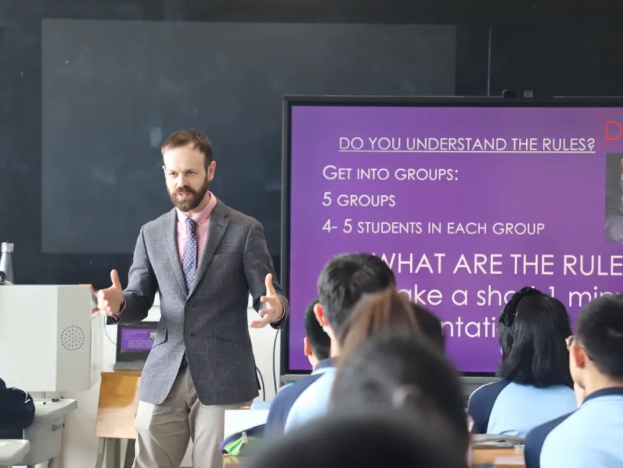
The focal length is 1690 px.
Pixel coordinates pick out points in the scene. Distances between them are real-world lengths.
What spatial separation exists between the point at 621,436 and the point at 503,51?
6127 millimetres

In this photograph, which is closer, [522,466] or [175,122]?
[522,466]

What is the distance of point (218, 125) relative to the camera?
9611mm

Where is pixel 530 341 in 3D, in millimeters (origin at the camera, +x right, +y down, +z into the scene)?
(732, 358, 5664)

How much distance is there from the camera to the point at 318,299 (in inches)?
158

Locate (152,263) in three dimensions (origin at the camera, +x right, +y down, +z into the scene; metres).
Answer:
(-0.59, 0.11, 6.25)

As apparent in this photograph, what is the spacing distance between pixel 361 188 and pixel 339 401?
769 cm

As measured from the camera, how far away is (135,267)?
6.34 metres

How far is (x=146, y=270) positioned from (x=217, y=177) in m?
3.31

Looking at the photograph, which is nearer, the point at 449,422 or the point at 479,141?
the point at 449,422

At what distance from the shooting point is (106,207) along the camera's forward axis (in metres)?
9.66

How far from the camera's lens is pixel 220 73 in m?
9.65

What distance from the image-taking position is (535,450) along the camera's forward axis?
4068 millimetres

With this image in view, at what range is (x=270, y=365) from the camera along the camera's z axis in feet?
31.7

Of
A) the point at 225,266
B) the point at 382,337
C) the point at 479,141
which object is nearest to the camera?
the point at 382,337

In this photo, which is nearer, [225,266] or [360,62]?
[225,266]

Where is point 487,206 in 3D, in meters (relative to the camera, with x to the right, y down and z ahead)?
(0.93, -0.14, 9.01)

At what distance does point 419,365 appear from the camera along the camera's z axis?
1327mm

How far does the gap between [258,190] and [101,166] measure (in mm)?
918

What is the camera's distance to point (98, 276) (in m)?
9.66

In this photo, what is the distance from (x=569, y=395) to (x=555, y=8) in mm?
4435

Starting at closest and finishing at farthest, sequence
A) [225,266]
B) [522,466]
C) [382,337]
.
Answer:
[382,337]
[522,466]
[225,266]

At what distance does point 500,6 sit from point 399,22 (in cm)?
58
